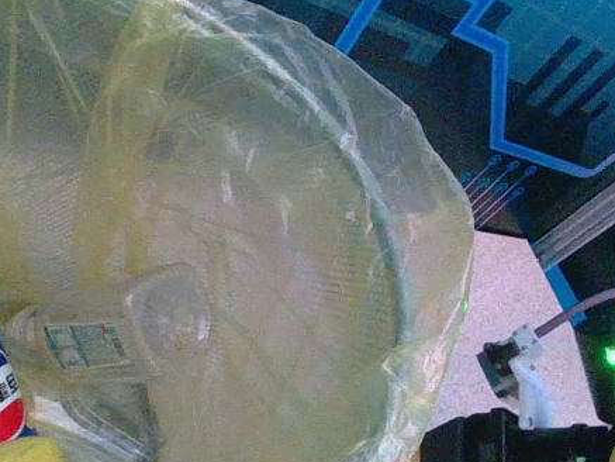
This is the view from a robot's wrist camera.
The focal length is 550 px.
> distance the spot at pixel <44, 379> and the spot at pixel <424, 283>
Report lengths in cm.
27.7 cm.
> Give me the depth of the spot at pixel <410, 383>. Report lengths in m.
0.174 m.
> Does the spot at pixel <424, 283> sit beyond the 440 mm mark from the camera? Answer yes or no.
No.
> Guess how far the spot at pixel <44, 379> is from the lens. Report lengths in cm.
35.6 cm.
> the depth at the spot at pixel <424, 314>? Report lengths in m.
0.191 m.
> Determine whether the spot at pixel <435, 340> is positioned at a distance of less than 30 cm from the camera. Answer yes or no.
Yes.
